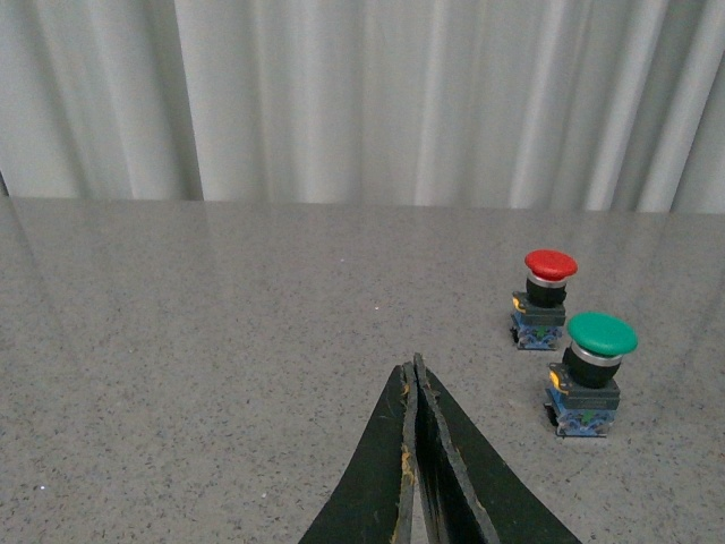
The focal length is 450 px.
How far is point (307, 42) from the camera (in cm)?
57.0
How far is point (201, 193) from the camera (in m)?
0.700
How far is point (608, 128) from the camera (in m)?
0.616
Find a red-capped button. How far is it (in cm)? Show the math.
Location: (549, 265)
Edge pixels: (527, 265), (577, 265)
Apparent size = 577 - 527 = 50 px
Actual size ≈ 3.7 cm
Depth = focal length · actual size / apparent size = 450 · 3.7 / 50 = 33.3 cm
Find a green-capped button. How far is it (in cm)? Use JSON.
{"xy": [605, 334], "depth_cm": 25.9}
